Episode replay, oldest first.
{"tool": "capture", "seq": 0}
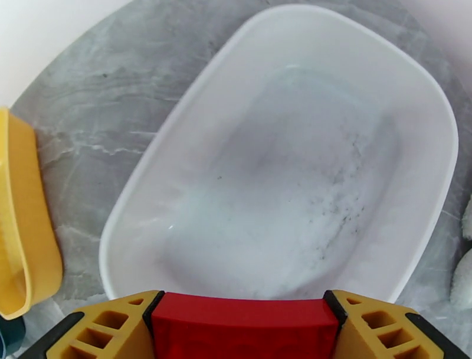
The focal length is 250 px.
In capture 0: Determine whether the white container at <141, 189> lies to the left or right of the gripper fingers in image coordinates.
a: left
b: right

a

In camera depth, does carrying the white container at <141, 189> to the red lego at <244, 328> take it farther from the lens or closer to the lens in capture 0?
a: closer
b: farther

a

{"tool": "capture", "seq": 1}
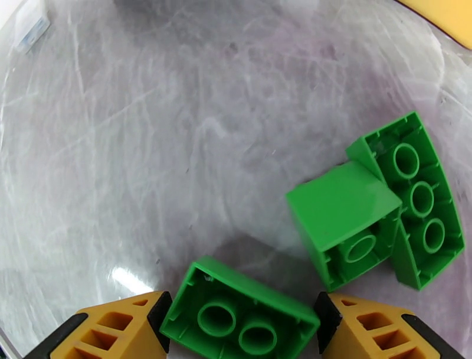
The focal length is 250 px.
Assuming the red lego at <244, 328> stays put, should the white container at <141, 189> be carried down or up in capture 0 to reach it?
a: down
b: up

a

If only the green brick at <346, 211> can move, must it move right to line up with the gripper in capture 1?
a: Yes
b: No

b

